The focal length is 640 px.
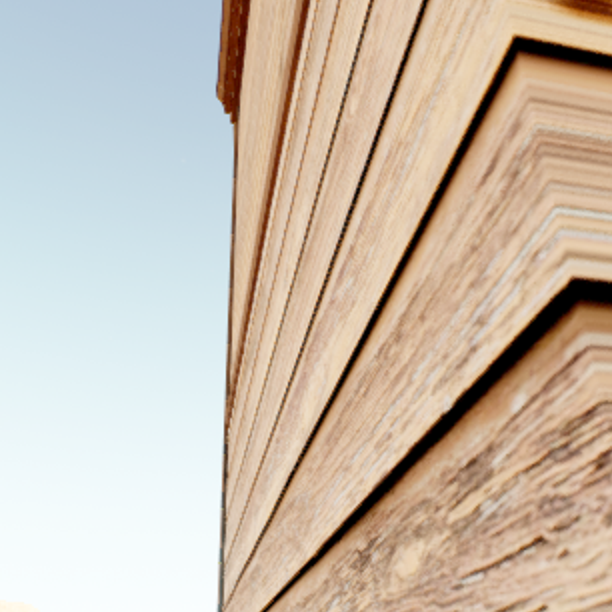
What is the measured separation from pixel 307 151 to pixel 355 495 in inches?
40.2

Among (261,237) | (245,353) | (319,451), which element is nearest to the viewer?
(319,451)

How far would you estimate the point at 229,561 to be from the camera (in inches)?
135

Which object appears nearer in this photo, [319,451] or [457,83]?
[457,83]

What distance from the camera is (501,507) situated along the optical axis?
484 millimetres

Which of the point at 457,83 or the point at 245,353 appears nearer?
the point at 457,83

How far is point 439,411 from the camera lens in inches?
25.0

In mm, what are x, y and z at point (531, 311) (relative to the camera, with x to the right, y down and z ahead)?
(171, 6, 476)

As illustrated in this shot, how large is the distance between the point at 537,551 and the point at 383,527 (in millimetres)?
375

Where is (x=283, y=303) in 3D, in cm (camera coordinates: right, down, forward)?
(-6, 0, 194)

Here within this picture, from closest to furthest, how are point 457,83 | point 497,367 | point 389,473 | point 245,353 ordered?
point 497,367 → point 457,83 → point 389,473 → point 245,353

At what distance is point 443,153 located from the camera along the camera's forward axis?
2.30 feet

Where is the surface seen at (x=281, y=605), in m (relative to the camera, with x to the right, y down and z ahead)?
(-0.06, 0.75, 1.53)

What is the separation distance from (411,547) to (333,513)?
1.32ft

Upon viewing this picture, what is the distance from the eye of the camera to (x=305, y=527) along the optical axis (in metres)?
1.30

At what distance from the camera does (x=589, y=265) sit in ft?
1.43

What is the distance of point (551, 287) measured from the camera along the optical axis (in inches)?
17.8

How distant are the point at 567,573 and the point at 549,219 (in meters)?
0.25

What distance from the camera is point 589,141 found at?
51 cm

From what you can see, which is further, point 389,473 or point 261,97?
point 261,97

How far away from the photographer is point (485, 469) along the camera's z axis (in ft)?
1.70

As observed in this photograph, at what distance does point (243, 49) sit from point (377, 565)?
5.32m

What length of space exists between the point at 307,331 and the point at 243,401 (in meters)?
1.84
